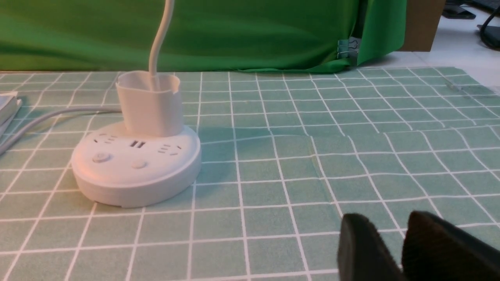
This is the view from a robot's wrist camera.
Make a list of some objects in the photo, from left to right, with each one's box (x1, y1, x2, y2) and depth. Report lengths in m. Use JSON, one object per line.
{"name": "green cloth", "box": [0, 0, 406, 73], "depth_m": 0.578}
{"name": "white round power strip", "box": [71, 122, 201, 208], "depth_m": 0.352}
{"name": "white plastic power adapter", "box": [71, 0, 201, 208], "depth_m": 0.365}
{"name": "white plastic object", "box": [116, 71, 183, 137], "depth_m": 0.380}
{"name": "brown cardboard box", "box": [400, 0, 446, 52], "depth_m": 0.719}

